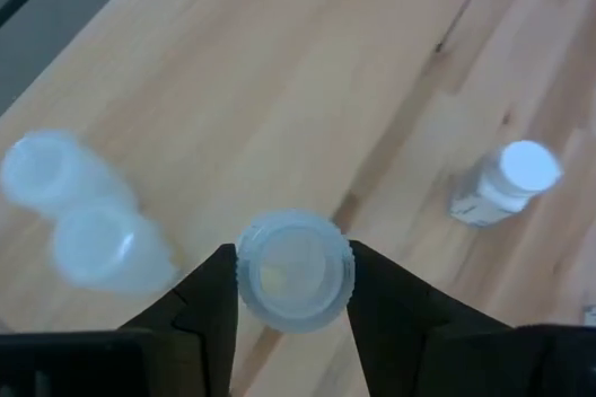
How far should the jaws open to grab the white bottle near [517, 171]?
4.7 centimetres
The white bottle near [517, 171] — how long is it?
8.6 centimetres
